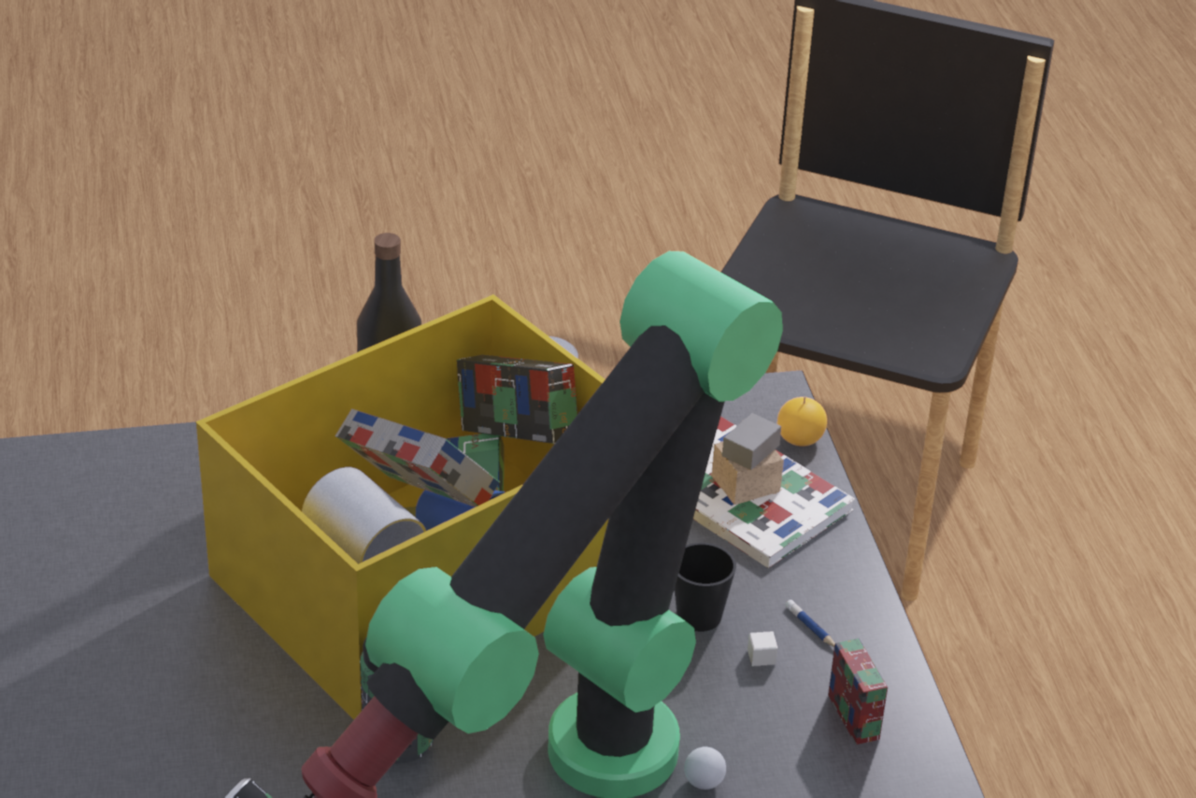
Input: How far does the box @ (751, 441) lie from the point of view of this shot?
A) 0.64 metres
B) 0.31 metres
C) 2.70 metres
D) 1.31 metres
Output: C
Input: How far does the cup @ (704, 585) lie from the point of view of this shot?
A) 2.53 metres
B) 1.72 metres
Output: A
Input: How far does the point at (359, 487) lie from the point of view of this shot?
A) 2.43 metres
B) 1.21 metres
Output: A
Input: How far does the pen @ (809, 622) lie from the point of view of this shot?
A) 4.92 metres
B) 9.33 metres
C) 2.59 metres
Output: C
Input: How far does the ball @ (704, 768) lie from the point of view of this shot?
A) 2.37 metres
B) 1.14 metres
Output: A
